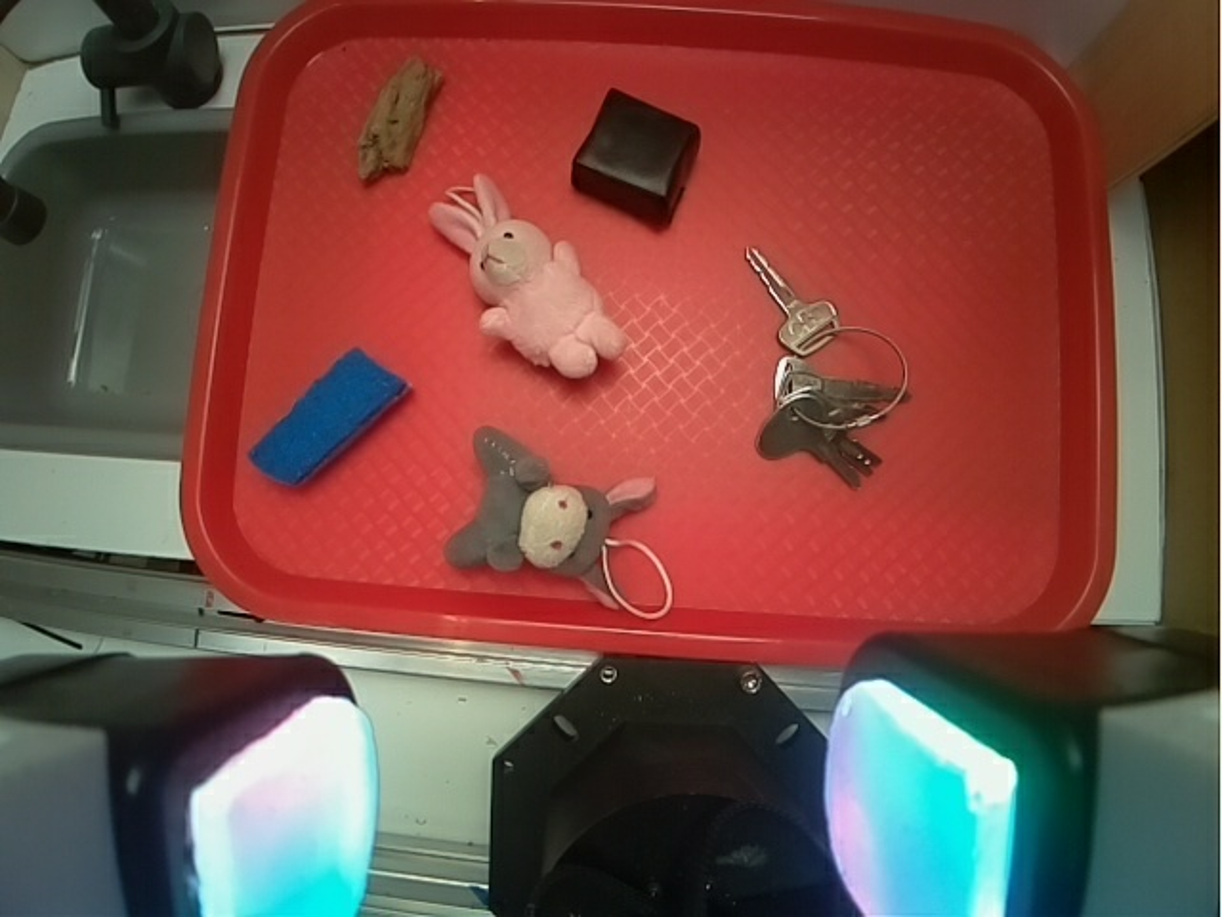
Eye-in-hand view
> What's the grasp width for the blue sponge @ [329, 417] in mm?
Roughly 31 mm
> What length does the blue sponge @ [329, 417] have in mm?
Roughly 68 mm
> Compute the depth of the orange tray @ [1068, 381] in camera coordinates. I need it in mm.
Roughly 277 mm
